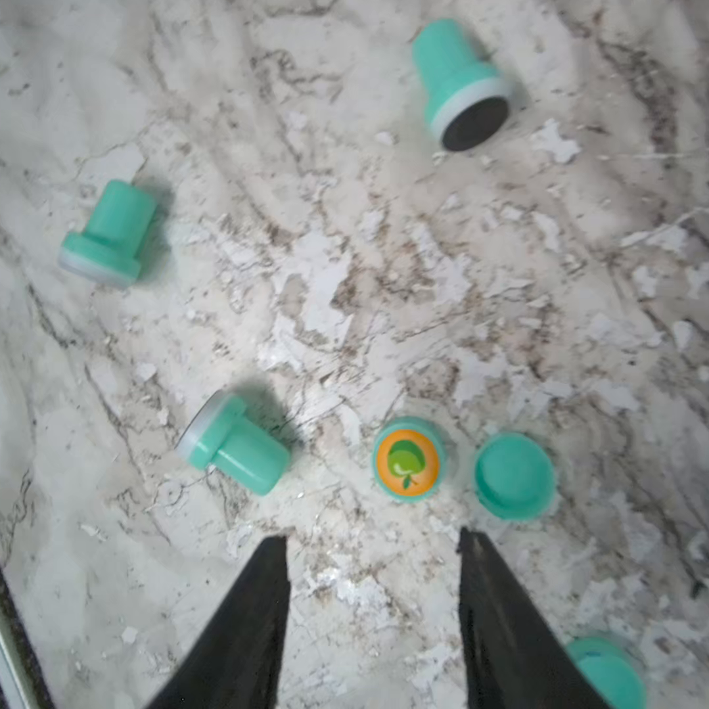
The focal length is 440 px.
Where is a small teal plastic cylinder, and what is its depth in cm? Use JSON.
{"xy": [250, 455], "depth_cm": 15.2}
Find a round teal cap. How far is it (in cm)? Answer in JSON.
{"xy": [513, 464], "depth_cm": 15.1}
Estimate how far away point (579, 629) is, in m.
0.151
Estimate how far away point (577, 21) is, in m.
0.149
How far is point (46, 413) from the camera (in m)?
0.186
